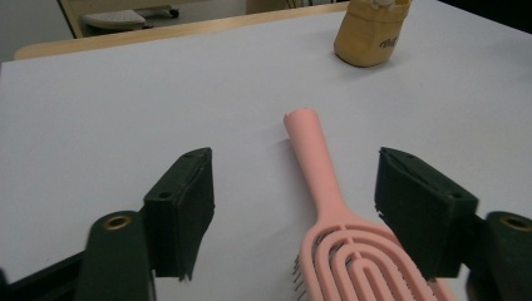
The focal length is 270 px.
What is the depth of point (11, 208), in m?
0.185
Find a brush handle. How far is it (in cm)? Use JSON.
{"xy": [301, 119], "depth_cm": 22.2}
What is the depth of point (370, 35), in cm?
33.5
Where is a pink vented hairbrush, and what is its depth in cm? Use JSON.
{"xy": [355, 266], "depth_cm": 14.2}
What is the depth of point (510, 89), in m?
0.352
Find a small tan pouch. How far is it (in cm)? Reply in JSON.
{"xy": [372, 23], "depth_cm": 32.7}
